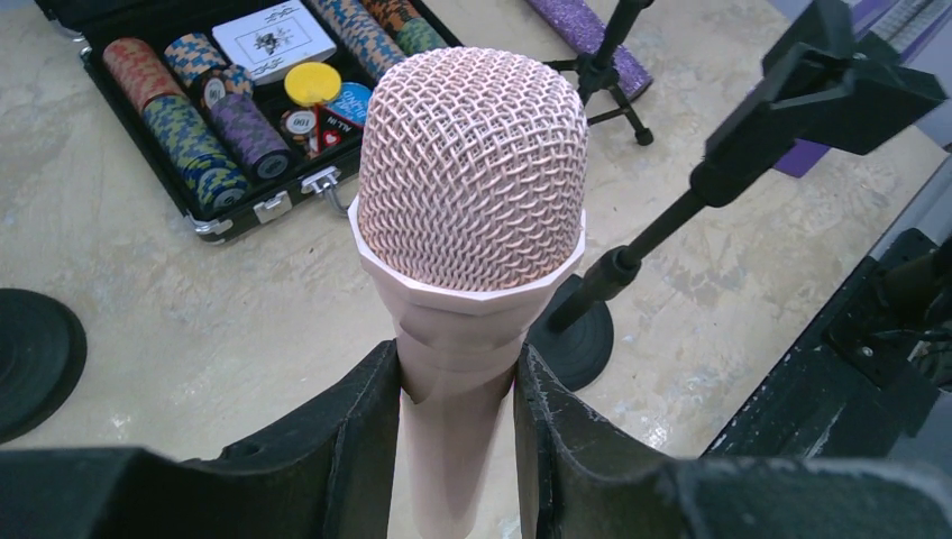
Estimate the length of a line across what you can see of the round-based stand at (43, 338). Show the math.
Actual size ~ 8.7 cm
Opposite edges: (43, 295), (43, 420)
Size in pixels = 420 - 295 = 125 px
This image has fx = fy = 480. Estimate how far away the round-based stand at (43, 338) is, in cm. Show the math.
Distance from the camera = focal length * actual size / size in pixels = 480 * 8.7 / 125 = 33.4 cm
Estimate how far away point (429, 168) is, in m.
0.079
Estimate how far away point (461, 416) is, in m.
0.130
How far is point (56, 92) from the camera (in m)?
0.420
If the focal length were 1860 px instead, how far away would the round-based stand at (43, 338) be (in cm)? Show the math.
Distance from the camera = focal length * actual size / size in pixels = 1860 * 8.7 / 125 = 129.5 cm
